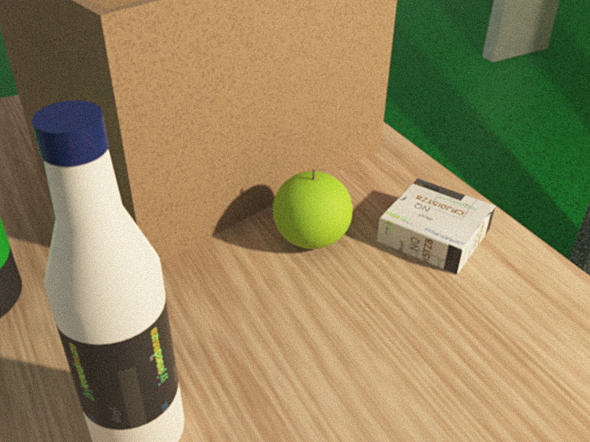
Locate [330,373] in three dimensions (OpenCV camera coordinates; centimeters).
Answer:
(2.6, 11.0, 46.1)

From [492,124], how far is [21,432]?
7.919 feet

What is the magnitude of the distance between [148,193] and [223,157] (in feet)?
0.242

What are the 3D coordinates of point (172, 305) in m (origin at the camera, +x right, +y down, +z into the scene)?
(-0.098, 0.068, 0.512)

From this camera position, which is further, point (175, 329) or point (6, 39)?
point (6, 39)

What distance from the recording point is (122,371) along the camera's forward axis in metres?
0.346

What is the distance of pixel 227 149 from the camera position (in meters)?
0.545

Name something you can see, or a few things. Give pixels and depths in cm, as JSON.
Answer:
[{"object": "box", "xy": [436, 225], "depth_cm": 55.4}, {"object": "bottle", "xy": [107, 294], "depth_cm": 31.5}]

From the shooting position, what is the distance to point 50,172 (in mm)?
287

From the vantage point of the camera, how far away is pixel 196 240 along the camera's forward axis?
0.571 metres

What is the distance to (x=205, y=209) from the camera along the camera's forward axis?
0.560 m

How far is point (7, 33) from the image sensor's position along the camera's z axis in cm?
55.8

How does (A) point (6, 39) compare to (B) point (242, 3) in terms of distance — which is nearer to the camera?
(B) point (242, 3)

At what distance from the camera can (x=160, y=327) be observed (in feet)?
1.152

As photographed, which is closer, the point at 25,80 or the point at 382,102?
the point at 25,80

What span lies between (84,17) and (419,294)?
0.328 metres

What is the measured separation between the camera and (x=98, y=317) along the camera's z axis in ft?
1.045

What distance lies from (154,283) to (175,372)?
0.082m
